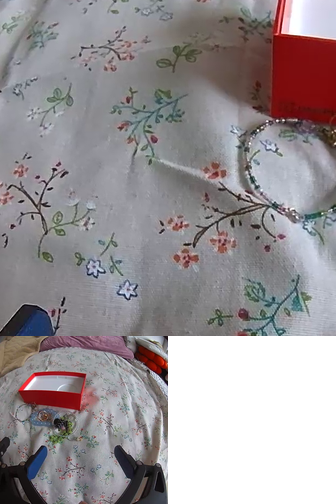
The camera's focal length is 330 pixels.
Of the point at x=131, y=93 and the point at x=325, y=276, the one sitting further away is the point at x=131, y=93.
Relative to the camera, the point at x=180, y=183 sits at a depth of 0.201 m.
When the point at x=23, y=288 and the point at x=40, y=80 are compared by camera distance, the farther is the point at x=40, y=80.
Straight-line distance, the point at x=131, y=93 to the point at x=23, y=288: 0.132 m.
The range from the camera to the point at x=238, y=279 is 0.169 m.
Looking through the camera, the point at x=290, y=41 is about 0.175 m away.
